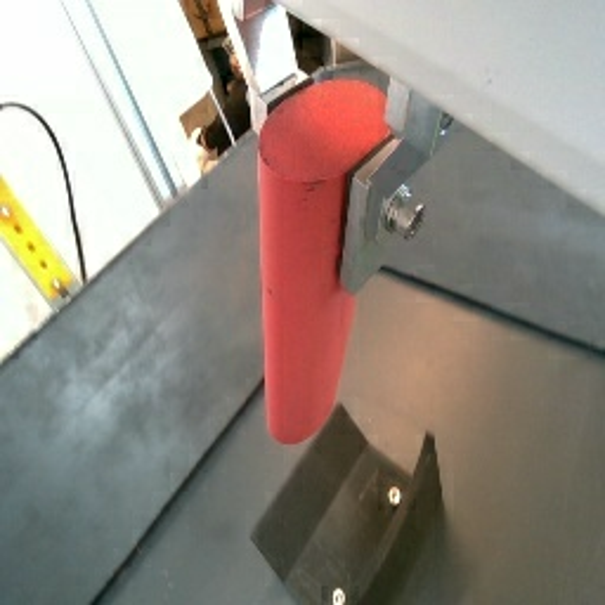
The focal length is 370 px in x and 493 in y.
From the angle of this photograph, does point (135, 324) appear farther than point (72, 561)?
Yes

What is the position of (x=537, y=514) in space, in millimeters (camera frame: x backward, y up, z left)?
(-278, -119, -184)

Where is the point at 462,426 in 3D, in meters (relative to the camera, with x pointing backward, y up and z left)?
(-0.338, -0.084, -0.153)

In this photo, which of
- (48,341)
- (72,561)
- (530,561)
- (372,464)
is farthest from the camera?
(48,341)

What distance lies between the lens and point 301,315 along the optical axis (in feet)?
0.510

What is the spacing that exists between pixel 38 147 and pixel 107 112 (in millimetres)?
89

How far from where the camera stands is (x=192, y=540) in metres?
0.369

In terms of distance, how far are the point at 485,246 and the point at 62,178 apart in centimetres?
52.4

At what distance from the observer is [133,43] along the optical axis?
48.0 centimetres

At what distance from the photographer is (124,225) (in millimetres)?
533

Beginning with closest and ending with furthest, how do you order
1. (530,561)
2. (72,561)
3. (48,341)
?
(530,561) < (72,561) < (48,341)

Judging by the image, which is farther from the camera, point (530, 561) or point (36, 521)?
point (36, 521)

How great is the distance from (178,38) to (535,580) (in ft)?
1.918

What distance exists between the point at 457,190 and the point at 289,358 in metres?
0.340

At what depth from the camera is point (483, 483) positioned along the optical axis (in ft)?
0.996

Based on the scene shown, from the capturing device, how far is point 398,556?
25.9 cm

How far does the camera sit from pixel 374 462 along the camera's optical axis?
340 millimetres

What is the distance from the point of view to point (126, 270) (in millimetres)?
444

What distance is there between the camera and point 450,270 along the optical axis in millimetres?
430

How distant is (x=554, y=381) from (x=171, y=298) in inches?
15.98

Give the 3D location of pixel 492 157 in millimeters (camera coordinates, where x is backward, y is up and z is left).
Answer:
(-403, 122, -216)

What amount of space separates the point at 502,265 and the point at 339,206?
1.091ft

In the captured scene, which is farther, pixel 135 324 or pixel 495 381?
pixel 135 324
